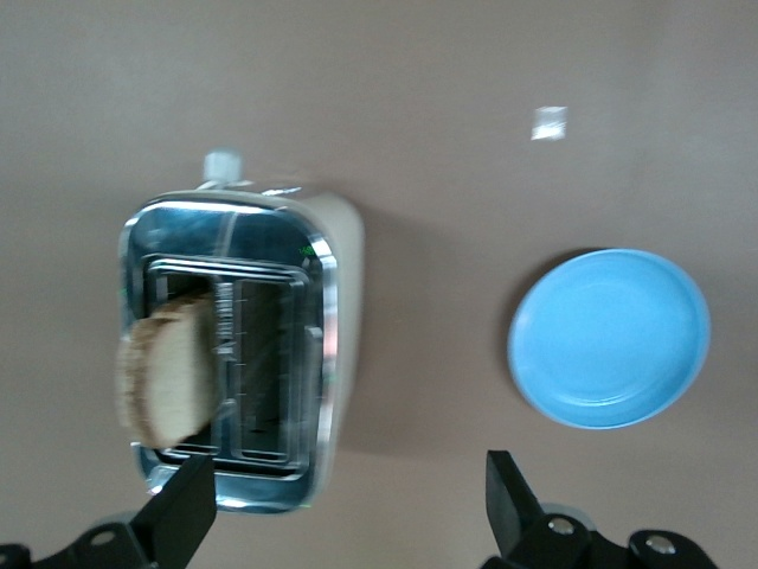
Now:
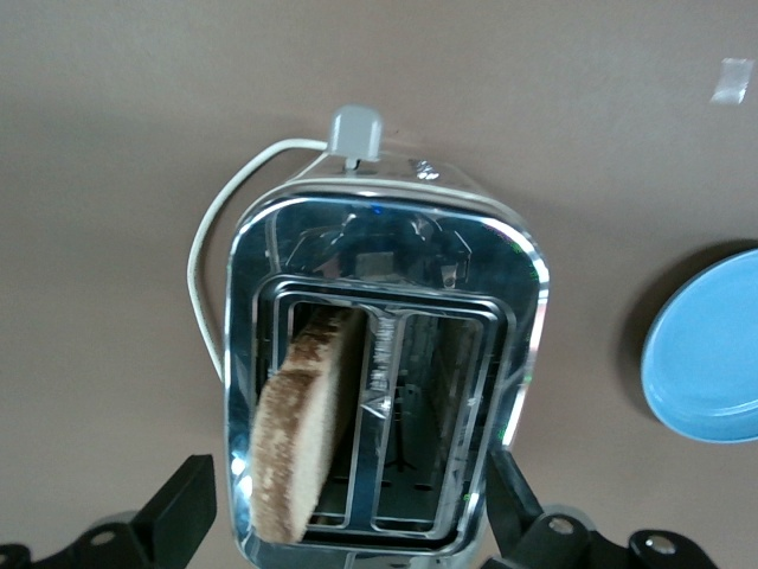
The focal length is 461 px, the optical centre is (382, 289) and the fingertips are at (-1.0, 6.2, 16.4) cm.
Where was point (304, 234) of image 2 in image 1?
[165, 225]
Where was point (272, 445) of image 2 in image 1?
[133, 359]
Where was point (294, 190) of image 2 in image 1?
[159, 198]
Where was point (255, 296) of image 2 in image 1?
[139, 270]
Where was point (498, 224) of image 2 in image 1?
[286, 215]
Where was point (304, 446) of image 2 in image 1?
[160, 366]
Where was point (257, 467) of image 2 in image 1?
[124, 376]
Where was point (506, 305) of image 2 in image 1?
[302, 273]
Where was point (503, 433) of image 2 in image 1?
[321, 372]
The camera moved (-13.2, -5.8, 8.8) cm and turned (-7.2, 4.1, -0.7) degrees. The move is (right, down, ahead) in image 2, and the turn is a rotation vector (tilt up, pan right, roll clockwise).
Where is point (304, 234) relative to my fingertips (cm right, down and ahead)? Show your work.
In image 1: (165, 225)
Lens distortion: small
Corrected for the turn = (165, 225) rotated by (7.2, -4.1, 0.7) degrees = (118, 158)
Disparity in x = 118 - 304 = -186 px
Pixels from centre = 118 - 382 = -264 px
Depth = (focal length * move right - pixels from centre * move ahead) / disparity = (461 * (-13.2) - (-264) * 8.8) / (-186) = (-6085.2 - (-2323.2)) / (-186) = -3762 / (-186) = 20.2 cm
Right of the camera = (x - centre x) * depth / focal length = (304 - 382) * 20.2 / 461 = -3.4 cm
Down from the camera = (y - centre y) * depth / focal length = (234 - 289) * 20.2 / 461 = -2.4 cm
Offset = (right, down, depth) - fingertips = (-3.4, -2.4, 20.2) - (-1.0, 6.2, 16.4) = (-2.4, -8.6, 3.8) cm
Is that point where the fingertips would close? no
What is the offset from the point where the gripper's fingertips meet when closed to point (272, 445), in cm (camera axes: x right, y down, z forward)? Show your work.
In image 1: (133, 359)
Lens distortion: small
Corrected for the turn = (133, 359) rotated by (7.2, -4.1, 0.7) degrees = (91, 299)
Disparity in x = 91 - 272 = -181 px
Pixels from centre = 91 - 382 = -291 px
Depth = (focal length * move right - pixels from centre * move ahead) / disparity = (461 * (-13.2) - (-291) * 8.8) / (-181) = (-6085.2 - (-2560.8)) / (-181) = -3524.4 / (-181) = 19.5 cm
Right of the camera = (x - centre x) * depth / focal length = (272 - 382) * 19.5 / 461 = -4.7 cm
Down from the camera = (y - centre y) * depth / focal length = (445 - 289) * 19.5 / 461 = 6.6 cm
Offset = (right, down, depth) - fingertips = (-4.7, 6.6, 19.5) - (-1.0, 6.2, 16.4) = (-3.7, 0.4, 3.1) cm
Is that point where the fingertips would close? no
